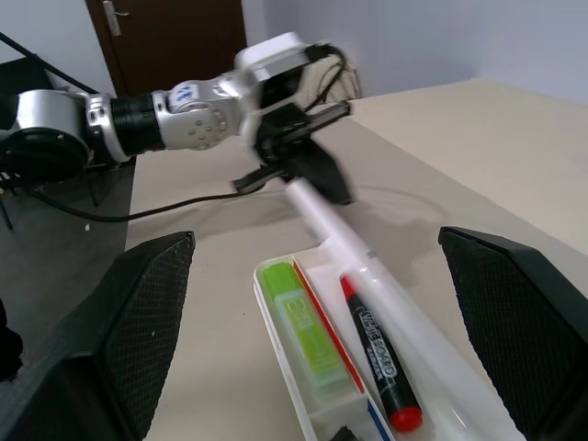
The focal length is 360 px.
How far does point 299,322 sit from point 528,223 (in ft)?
0.89

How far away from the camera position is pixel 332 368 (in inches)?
9.15

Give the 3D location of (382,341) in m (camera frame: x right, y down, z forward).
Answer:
(0.063, 0.081, 0.242)

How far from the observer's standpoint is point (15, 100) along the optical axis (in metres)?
0.31

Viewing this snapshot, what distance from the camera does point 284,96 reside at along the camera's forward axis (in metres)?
0.31

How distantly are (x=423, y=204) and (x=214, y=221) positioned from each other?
0.24 m

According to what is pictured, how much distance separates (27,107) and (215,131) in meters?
0.16

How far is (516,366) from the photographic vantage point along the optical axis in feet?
0.23

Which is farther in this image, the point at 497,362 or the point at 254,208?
the point at 254,208

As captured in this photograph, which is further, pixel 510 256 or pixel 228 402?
pixel 228 402

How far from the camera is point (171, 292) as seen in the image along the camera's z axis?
0.08 m

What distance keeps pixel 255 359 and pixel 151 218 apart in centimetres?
24.7

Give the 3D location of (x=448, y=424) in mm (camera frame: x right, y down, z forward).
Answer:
(92, 117, 205)

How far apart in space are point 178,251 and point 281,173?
0.24m

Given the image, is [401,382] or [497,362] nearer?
[497,362]

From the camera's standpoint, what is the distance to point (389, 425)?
0.685 ft

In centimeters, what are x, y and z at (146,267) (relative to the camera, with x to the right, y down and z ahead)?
(-2.8, 0.9, 7.1)

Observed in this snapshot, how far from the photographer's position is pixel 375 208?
1.362ft

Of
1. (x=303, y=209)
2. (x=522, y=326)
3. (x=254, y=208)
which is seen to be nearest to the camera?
(x=522, y=326)

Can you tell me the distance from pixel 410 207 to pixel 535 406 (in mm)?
363

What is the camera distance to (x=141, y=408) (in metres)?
0.07

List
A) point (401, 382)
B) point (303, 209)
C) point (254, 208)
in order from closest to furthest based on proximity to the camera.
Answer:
point (401, 382) < point (303, 209) < point (254, 208)

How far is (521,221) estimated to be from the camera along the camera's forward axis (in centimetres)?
37.3
